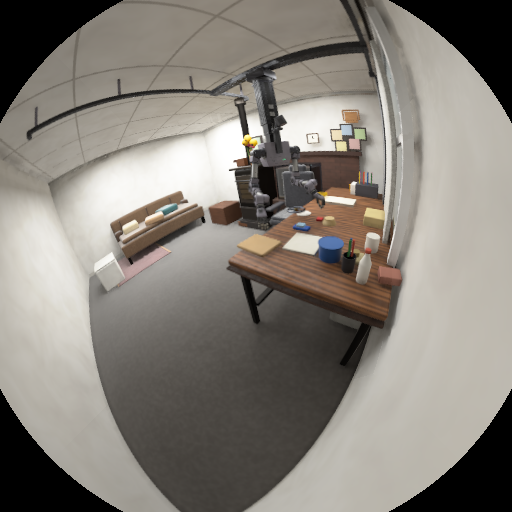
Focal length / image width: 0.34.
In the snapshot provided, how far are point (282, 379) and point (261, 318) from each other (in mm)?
667

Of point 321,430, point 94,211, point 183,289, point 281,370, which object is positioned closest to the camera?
point 321,430

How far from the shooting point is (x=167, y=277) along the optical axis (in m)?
2.52

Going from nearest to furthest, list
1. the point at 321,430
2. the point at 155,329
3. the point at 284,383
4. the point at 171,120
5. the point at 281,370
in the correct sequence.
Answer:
the point at 321,430, the point at 284,383, the point at 281,370, the point at 155,329, the point at 171,120

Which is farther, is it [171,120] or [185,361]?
[171,120]

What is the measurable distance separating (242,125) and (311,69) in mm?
1669

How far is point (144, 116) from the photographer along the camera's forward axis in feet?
5.90

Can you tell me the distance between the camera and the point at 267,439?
69.5 centimetres

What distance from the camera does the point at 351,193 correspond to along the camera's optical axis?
2.21 m

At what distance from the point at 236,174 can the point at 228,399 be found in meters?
3.40

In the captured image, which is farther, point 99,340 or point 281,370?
point 99,340

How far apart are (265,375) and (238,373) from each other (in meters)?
0.22

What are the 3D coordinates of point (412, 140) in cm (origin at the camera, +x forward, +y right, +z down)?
(45.0, 74.8, -55.2)

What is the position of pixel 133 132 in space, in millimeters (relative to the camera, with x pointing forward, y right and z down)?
(2262, -2489, -2509)

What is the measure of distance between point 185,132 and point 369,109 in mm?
4741

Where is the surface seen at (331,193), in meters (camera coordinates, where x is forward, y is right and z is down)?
(2.346, 1.144, -0.947)

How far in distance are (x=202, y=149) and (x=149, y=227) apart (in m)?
3.24

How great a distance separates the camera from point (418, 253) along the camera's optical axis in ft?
1.66

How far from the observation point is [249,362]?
126.7 cm

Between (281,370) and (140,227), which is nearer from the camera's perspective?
(281,370)

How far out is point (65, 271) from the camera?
1.68 metres

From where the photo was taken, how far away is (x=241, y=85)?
1.72m

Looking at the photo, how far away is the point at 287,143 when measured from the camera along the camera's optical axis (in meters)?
1.49
